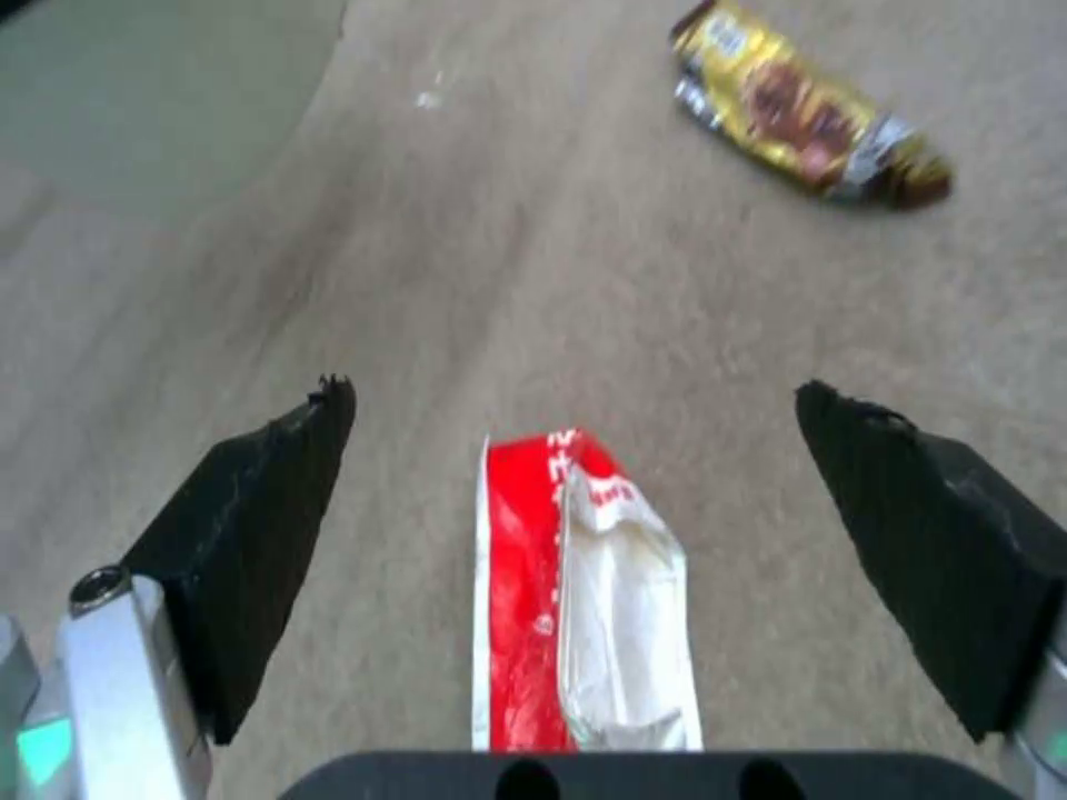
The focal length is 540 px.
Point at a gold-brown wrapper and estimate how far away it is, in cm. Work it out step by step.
Location: (806, 111)
Edges: (772, 166), (833, 78)
Size in pixels = √((833 - 772)² + (166 - 78)²) = 107 px
Physical size ≈ 7.1 cm
Depth = focal length · physical size / size in pixels = 540 · 7.1 / 107 = 35.8 cm
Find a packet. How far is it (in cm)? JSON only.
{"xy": [578, 600], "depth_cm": 22.5}
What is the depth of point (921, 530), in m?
0.09
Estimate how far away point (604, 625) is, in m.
0.23
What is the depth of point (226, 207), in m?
0.47
